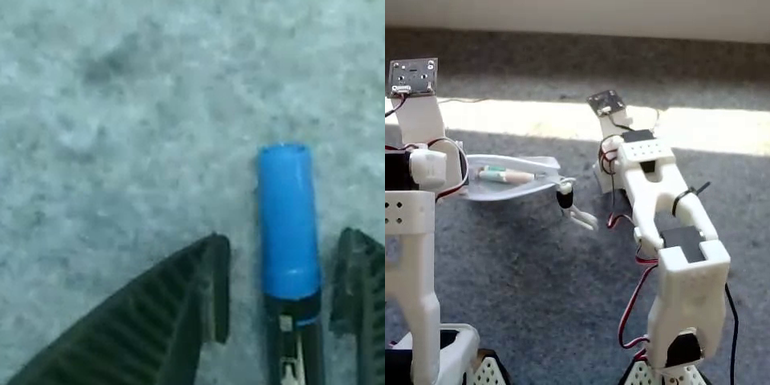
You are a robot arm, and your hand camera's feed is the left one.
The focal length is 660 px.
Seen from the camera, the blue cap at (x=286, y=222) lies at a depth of 4 inches.
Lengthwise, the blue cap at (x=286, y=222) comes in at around 1 inch.
